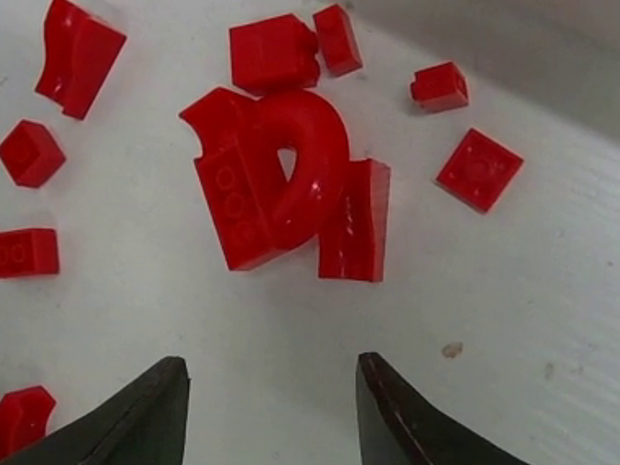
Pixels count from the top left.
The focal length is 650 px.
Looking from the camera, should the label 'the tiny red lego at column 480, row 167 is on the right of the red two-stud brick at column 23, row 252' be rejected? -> No.
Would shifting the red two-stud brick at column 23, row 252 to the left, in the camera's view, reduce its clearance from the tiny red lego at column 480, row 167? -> No.
